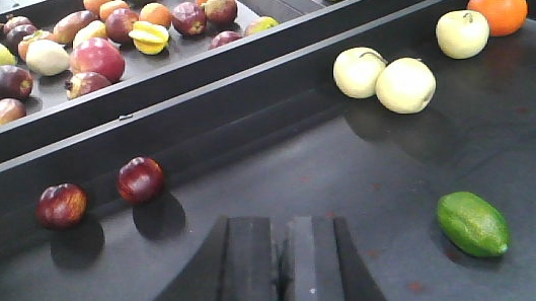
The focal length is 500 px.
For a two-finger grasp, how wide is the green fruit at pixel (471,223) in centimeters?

5.3

